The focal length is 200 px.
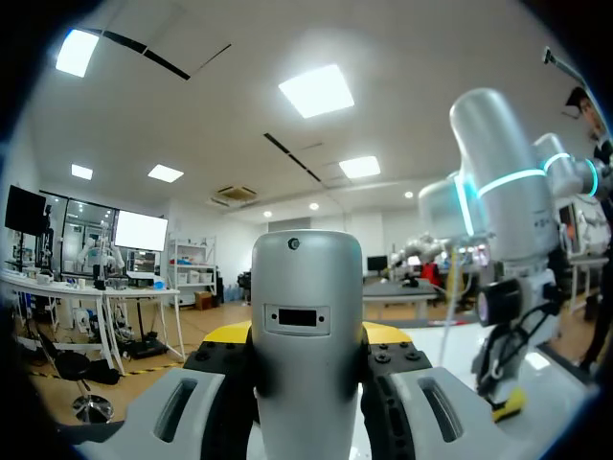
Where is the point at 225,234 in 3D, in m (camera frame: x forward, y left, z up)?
(5.102, 2.293, 0.077)

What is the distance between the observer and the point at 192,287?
13.169ft

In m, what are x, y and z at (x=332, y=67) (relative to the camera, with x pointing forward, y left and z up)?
(1.280, -0.184, 1.452)

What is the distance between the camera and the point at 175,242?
3558 millimetres

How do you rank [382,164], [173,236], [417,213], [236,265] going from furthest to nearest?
[236,265] > [417,213] > [173,236] > [382,164]

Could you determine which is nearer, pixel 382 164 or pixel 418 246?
pixel 418 246

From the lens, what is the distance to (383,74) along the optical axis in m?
1.380

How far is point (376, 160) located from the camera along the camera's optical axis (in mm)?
3030

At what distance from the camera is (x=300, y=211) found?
17.235 feet

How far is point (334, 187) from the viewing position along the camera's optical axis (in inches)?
162.59

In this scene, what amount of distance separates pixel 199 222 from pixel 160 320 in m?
2.697

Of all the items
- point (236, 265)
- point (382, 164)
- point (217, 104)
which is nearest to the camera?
point (217, 104)

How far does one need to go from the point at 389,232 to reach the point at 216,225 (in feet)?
14.303

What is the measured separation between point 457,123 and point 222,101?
228.9cm

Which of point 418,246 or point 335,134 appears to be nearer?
point 418,246

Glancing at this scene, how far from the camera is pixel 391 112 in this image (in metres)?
1.929

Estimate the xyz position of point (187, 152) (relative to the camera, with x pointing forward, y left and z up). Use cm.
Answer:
(245.9, 187.3, 127.5)

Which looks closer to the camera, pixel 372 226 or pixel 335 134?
pixel 335 134

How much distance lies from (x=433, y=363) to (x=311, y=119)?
8.164 ft

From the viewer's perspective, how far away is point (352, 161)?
3060mm

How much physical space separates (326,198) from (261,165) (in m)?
1.859

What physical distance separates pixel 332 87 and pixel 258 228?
498.3cm

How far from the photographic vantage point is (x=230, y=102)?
170.1 cm
